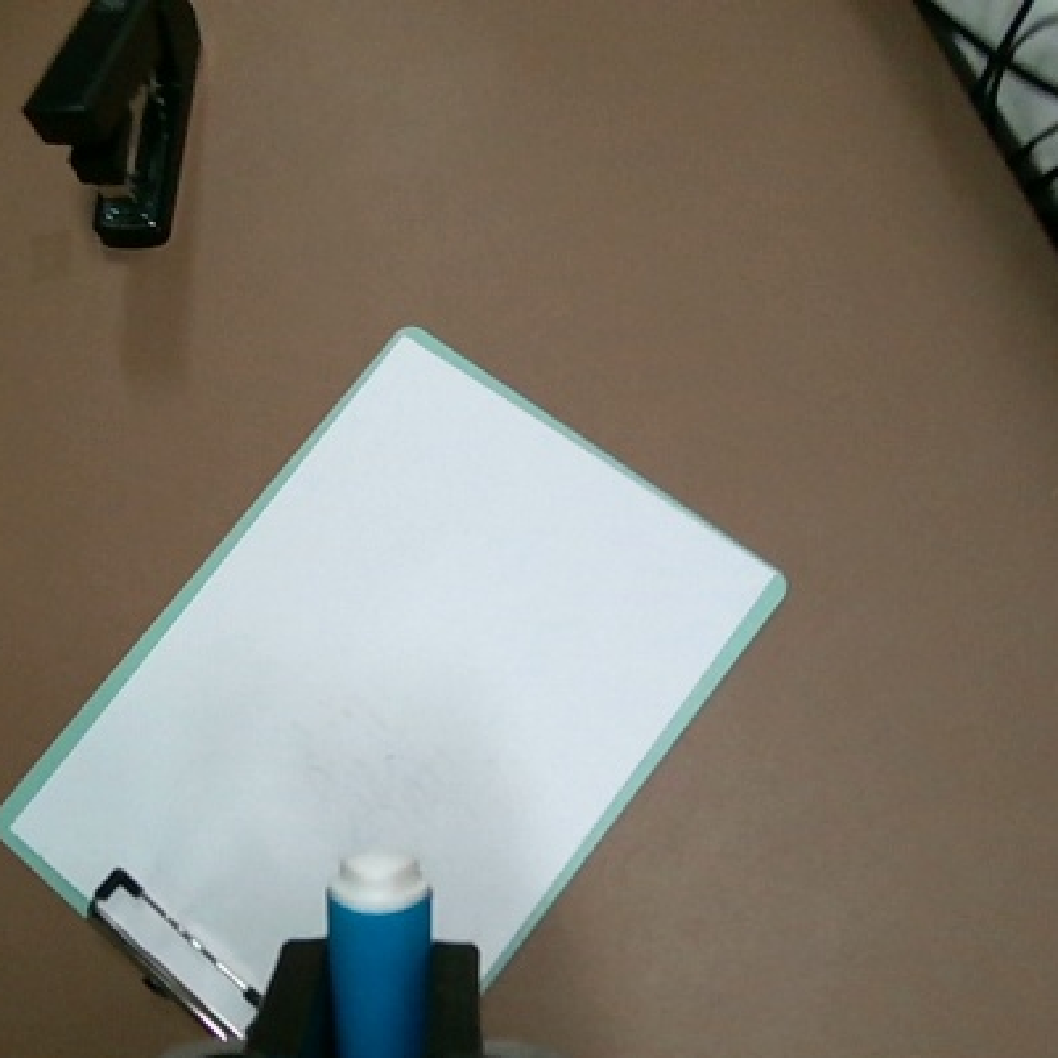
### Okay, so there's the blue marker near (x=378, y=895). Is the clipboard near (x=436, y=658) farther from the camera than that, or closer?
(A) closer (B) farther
B

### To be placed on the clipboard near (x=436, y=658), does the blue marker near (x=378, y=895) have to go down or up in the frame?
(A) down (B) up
B

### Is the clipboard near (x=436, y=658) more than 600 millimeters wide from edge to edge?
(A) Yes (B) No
B

